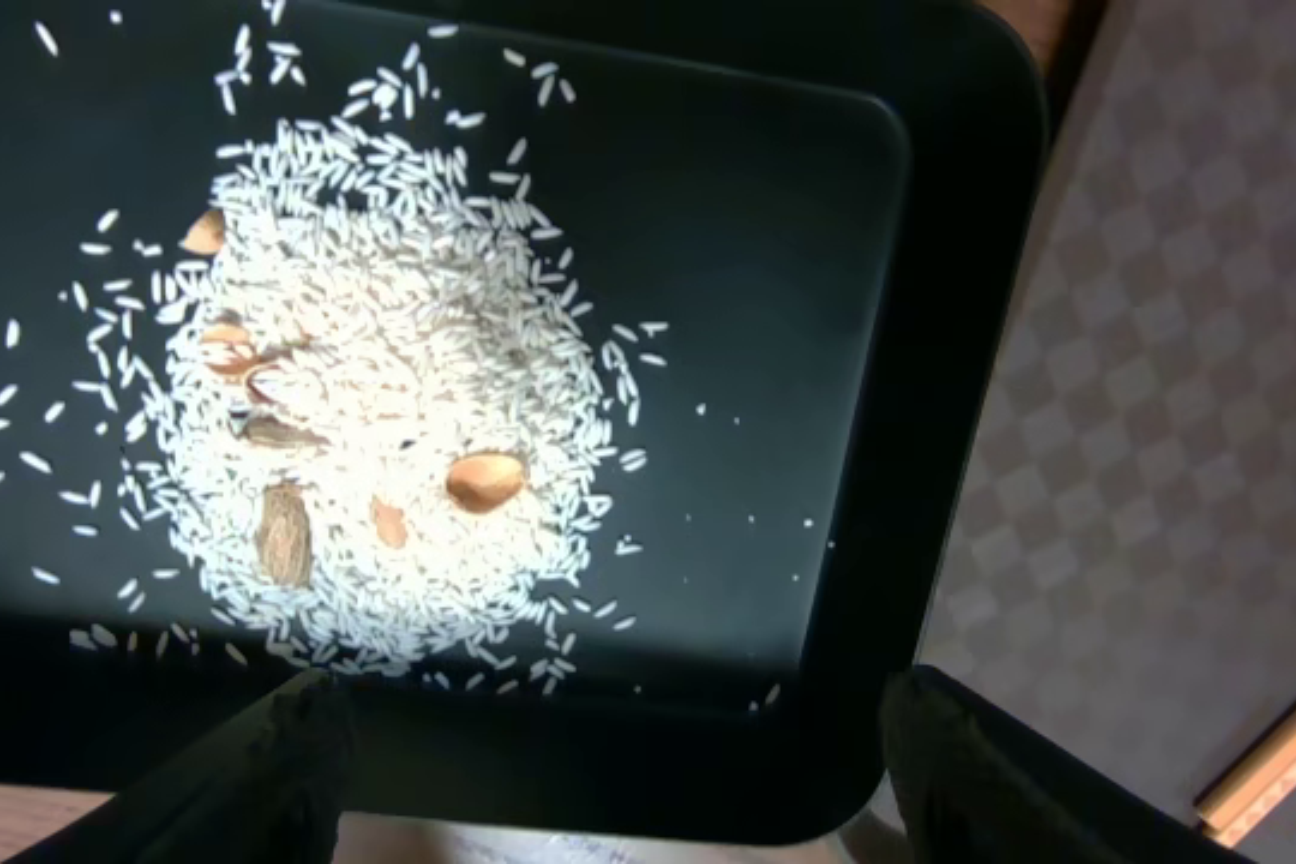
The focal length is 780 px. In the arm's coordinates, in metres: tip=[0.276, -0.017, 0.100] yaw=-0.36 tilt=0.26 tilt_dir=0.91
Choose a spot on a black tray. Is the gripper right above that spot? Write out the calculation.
Black tray: at (754, 164)
Where the gripper would land: (576, 481)
Gap right in the picture ≈ 0.043 m
Gap up in the picture ≈ 0.077 m
Picture right, in the arm's axes = (cos(yaw), sin(yaw)) = (cos(-0.36), sin(-0.36)) = (0.936, -0.352)
Picture up, in the arm's axes = (-sin(yaw), cos(yaw)) = (0.352, 0.936)
Move = gap right · picture right + gap up · picture up = 0.043 · (0.936, -0.352) + 0.077 · (0.352, 0.936) = (0.067, 0.057) m
Target = tip + move = (0.276, -0.017) + (0.067, 0.057) = (0.343, 0.040) m
Distance to move = √(0.067² + 0.057²) = 0.088 m
Lined up (within 0.02 m)? 0.088 ≥ 0.02, so no
